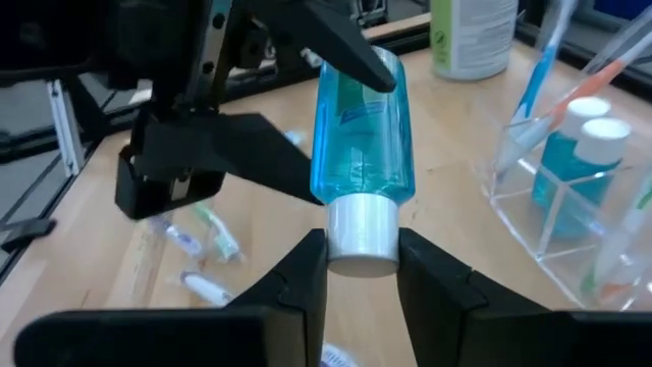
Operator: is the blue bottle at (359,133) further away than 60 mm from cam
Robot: yes
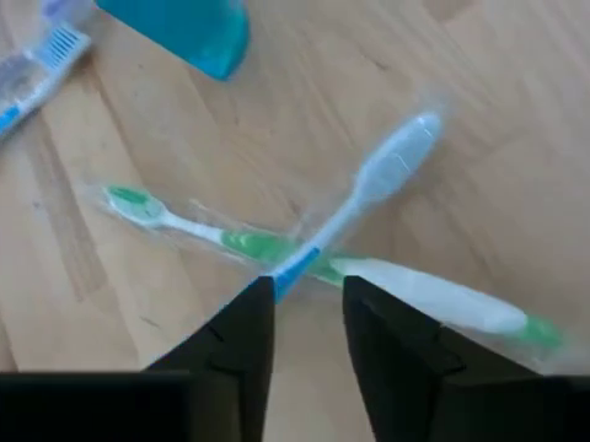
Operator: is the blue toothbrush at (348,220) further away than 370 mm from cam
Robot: no
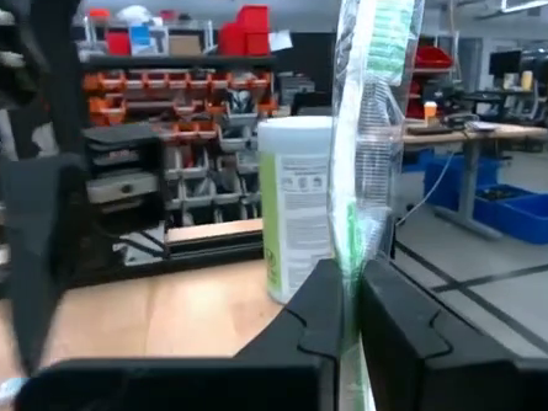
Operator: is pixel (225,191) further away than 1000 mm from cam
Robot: yes
